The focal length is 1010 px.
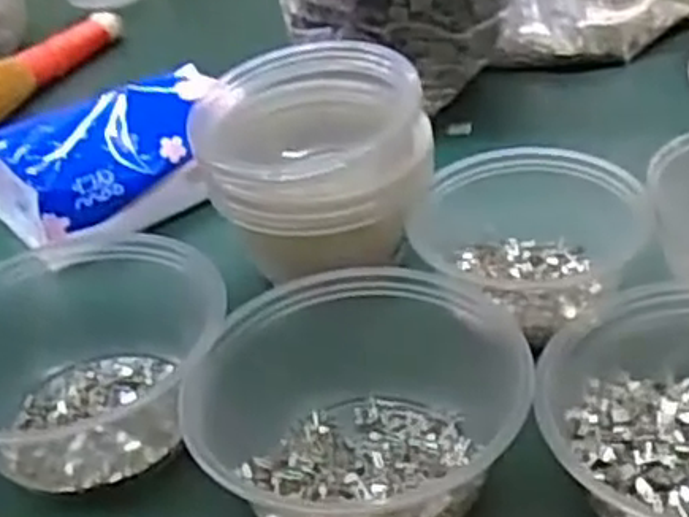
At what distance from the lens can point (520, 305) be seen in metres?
0.489

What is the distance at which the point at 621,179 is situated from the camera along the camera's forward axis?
493mm

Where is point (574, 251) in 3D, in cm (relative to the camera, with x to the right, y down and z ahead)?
(12.0, -0.4, 52.0)

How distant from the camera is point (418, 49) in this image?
0.641 meters

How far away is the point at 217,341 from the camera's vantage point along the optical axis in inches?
16.46

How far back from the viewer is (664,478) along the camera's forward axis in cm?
36.1

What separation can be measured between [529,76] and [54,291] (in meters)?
0.357

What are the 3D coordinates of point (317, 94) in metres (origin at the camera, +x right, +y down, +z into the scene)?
(-0.014, -0.087, 0.535)

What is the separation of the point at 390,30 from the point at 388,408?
272 millimetres

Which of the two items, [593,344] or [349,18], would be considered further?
[349,18]

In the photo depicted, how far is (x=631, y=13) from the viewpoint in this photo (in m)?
0.703

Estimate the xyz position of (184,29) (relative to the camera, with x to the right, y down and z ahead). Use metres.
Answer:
(-0.140, -0.200, 0.889)

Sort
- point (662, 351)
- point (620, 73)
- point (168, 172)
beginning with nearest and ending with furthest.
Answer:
point (662, 351)
point (168, 172)
point (620, 73)

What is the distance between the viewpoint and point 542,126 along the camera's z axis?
0.710 metres

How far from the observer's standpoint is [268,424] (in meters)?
0.443

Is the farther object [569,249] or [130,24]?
[130,24]

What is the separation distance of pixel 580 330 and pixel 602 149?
341 millimetres

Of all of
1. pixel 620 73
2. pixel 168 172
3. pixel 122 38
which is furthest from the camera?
pixel 122 38

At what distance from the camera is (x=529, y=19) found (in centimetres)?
72.9

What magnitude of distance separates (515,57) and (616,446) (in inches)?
15.16

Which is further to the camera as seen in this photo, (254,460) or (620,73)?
(620,73)

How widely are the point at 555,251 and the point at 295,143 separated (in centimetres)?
14.9

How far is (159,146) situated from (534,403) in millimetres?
303
